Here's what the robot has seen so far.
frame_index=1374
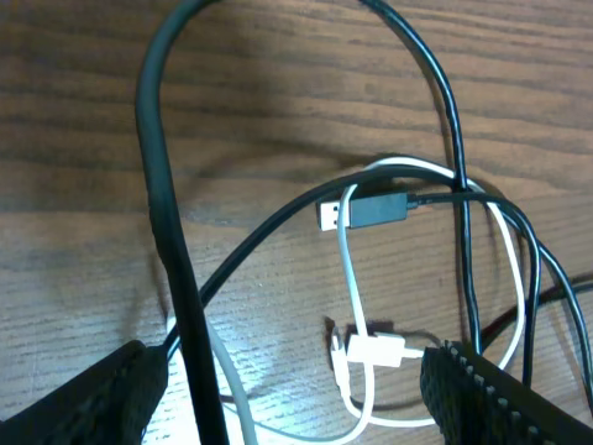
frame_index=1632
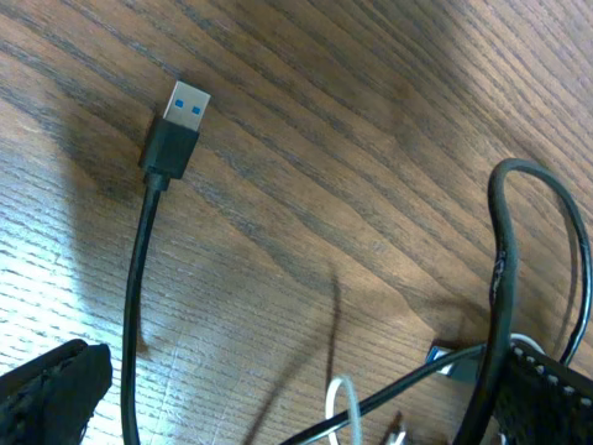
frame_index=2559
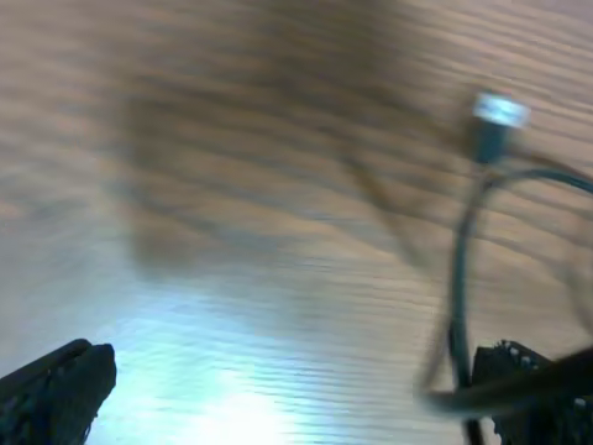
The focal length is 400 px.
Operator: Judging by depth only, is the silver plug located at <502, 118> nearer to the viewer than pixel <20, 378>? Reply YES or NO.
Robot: NO
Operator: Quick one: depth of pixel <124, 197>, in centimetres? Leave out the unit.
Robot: 16.7
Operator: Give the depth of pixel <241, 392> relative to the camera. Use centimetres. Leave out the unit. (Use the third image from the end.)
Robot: 16.5
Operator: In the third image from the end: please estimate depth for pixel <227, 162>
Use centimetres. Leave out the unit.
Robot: 15.7
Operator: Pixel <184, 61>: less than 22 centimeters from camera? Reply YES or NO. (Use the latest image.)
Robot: YES
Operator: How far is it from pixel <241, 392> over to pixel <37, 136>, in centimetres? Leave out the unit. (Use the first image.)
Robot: 12.2
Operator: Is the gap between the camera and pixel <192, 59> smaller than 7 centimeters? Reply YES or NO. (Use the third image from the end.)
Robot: NO
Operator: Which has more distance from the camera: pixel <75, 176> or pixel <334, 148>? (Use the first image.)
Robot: pixel <334, 148>
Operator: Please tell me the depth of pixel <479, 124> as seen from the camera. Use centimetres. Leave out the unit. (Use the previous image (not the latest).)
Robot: 17.9
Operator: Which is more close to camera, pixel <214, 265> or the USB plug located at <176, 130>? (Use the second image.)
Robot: USB plug located at <176, 130>
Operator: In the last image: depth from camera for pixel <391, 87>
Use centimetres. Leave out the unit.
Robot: 18.4
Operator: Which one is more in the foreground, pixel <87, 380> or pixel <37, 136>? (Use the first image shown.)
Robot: pixel <87, 380>
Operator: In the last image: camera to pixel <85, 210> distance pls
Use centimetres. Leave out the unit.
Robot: 16.4
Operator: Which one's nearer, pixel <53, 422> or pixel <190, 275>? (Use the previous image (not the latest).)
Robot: pixel <53, 422>
